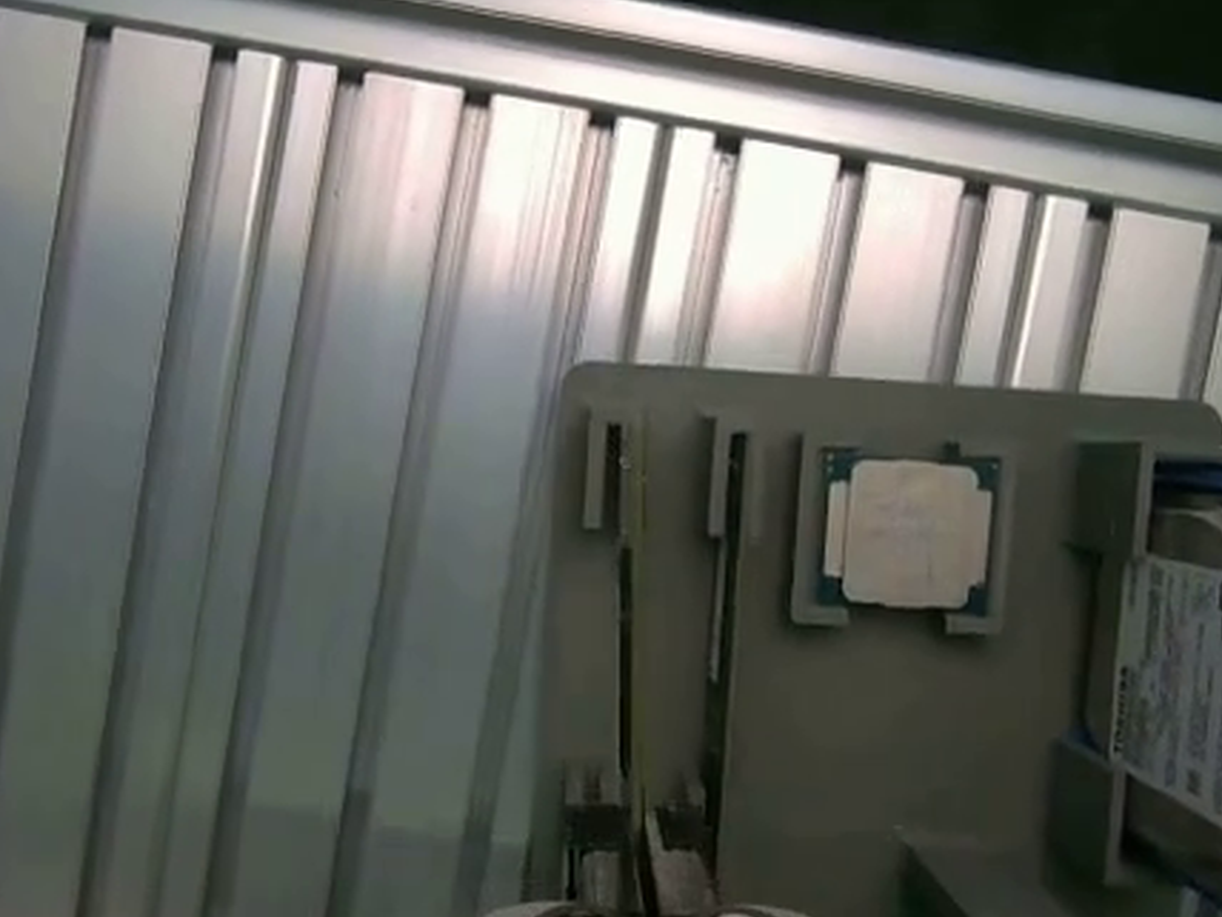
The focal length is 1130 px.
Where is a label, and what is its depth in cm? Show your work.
Position in the image: (1203, 632)
Endpoints: (1186, 802), (1209, 569)
Size in the image = sqrt((1209 - 1186)**2 + (802 - 569)**2) = 234 px
Physical size ~ 6.0 cm
Depth = focal length * physical size / size in the image = 1130 * 6.0 / 234 = 29.0 cm
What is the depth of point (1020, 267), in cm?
35.6
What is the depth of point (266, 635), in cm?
35.7
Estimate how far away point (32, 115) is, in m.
0.35
